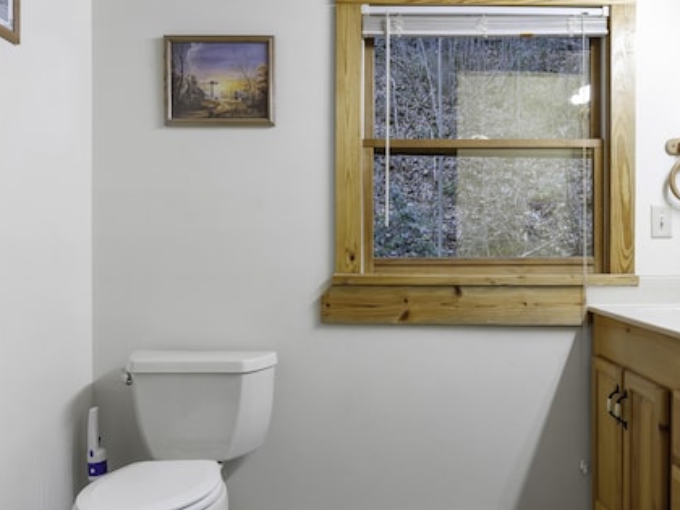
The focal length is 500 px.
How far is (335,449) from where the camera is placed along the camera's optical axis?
190 centimetres

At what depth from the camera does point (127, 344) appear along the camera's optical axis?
2.01 meters

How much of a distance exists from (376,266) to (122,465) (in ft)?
3.95

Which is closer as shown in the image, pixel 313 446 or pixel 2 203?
pixel 2 203

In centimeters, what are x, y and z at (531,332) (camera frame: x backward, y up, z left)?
(-180, -29, -72)

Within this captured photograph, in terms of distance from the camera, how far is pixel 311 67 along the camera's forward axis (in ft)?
6.29

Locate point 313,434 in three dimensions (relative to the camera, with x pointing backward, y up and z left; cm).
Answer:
(-191, -67, 9)

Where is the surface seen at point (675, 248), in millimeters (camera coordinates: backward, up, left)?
(-1742, 25, -1262)

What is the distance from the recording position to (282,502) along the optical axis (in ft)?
6.30

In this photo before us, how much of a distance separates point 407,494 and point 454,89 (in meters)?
1.55

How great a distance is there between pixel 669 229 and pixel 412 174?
99 cm

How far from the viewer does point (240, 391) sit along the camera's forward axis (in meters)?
1.75

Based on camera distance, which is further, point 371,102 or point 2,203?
point 371,102

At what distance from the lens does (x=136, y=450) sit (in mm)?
2000

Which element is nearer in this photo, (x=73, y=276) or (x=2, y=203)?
(x=2, y=203)

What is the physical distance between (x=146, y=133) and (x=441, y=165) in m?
1.11

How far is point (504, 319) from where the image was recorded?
1798mm

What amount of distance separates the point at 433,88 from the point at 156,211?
1.15 m

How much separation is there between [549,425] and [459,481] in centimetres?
40

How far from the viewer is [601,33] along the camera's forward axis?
177 cm

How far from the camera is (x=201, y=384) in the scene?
1.77 metres
